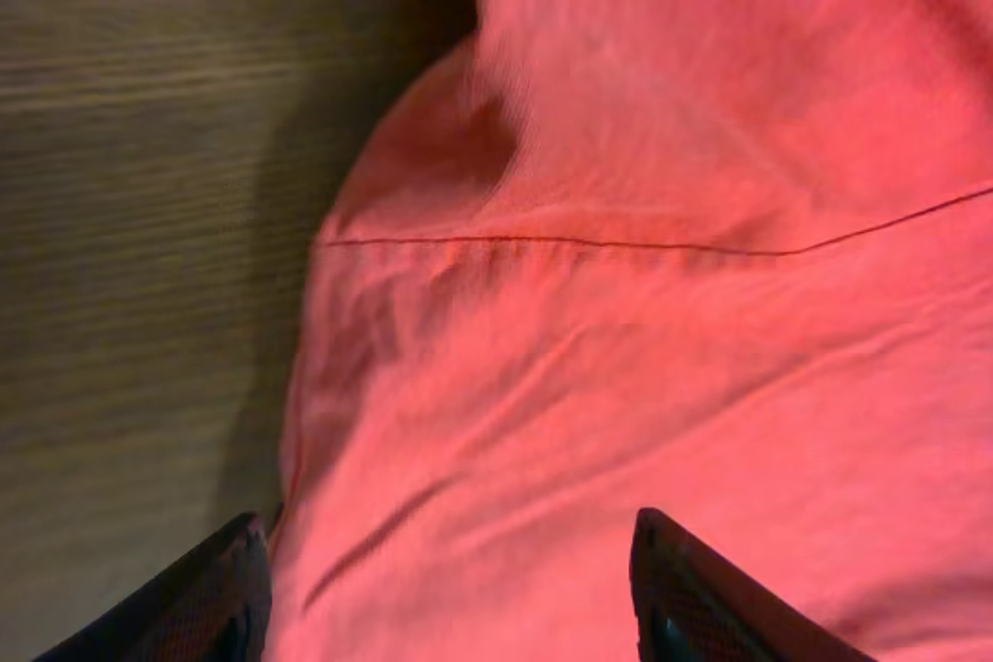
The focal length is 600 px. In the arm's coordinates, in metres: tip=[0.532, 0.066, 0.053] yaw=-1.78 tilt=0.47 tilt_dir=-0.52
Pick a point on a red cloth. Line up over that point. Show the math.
Red cloth: at (675, 296)
Spot straight below the gripper: (413, 460)
Gap right in the image ≈ 0.072 m
Gap up in the image ≈ 0.044 m
Image right, in the arm's axes = (cos(yaw), sin(yaw)) = (cos(-1.78), sin(-1.78)) = (-0.208, -0.978)
Image up, in the arm's axes = (-sin(yaw), cos(yaw)) = (0.978, -0.208)
Move = gap right × image right + gap up × image up = 0.072 × (-0.208, -0.978) + 0.044 × (0.978, -0.208) = (0.028, -0.080) m
Goal = tip + move = (0.532, 0.066) + (0.028, -0.080) = (0.560, -0.014) m
Length of the move = √(0.028² + (-0.080)²) = 0.085 m
Lined up to begin with (within 0.02 m)? 0.085 ≥ 0.02, so no
